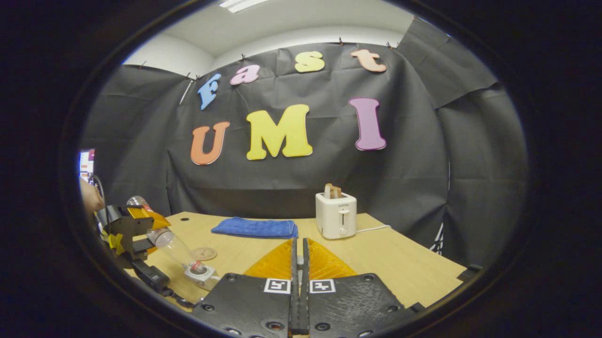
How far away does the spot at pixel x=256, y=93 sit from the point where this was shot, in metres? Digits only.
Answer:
0.834
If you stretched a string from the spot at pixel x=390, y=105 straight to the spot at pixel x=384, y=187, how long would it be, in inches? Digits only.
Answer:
19.0
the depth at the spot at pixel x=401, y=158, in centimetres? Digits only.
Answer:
60.5
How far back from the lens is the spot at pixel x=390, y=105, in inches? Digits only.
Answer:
24.2
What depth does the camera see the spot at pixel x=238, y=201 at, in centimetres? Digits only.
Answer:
77.3
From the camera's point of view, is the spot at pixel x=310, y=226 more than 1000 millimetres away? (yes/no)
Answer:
No
